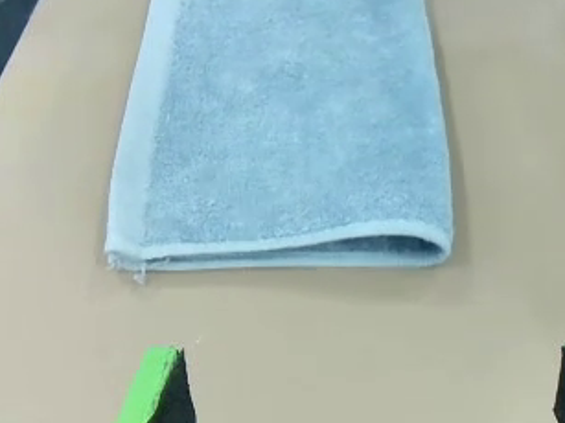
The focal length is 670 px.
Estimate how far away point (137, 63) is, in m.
0.385
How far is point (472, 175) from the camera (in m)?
0.358
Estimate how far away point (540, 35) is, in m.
0.435
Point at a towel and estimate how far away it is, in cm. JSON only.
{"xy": [284, 144], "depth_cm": 35.5}
